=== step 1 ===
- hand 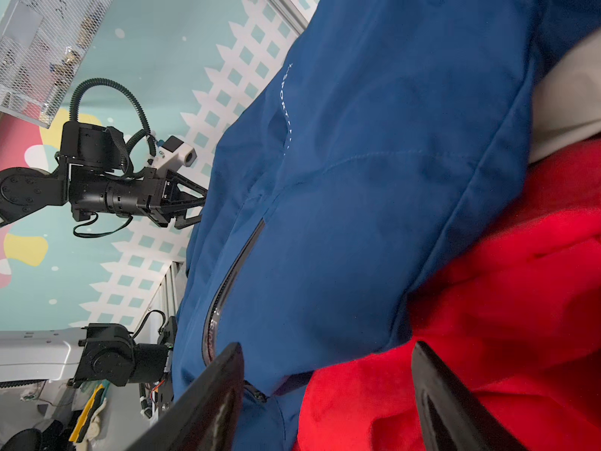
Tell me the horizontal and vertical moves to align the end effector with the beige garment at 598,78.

right 4.4in, up 3.5in

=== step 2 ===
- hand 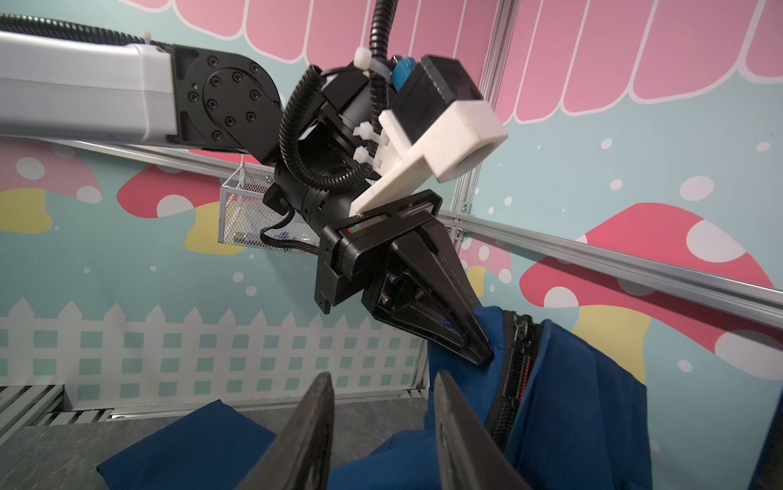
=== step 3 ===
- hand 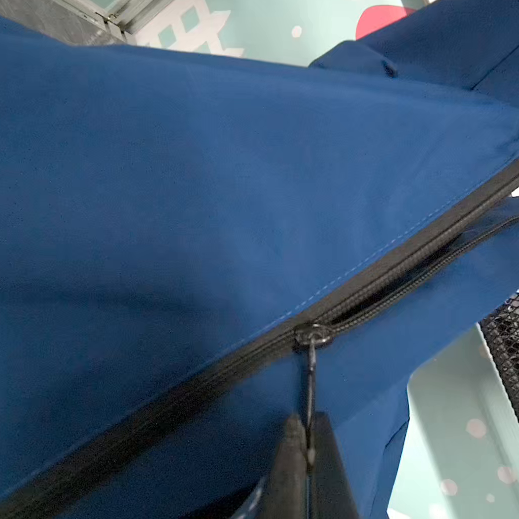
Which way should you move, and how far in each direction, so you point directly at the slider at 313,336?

right 0.0in, up 0.7in

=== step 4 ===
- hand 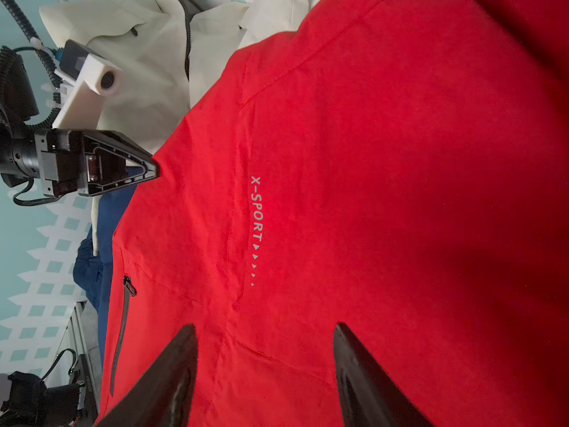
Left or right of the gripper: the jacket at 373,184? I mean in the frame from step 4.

right

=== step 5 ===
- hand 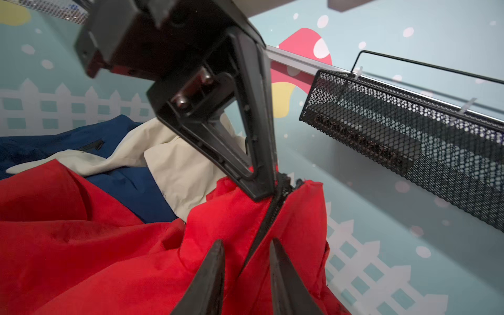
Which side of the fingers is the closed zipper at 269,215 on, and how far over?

right 0.5in

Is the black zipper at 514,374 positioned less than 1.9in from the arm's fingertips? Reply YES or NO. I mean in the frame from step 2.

NO

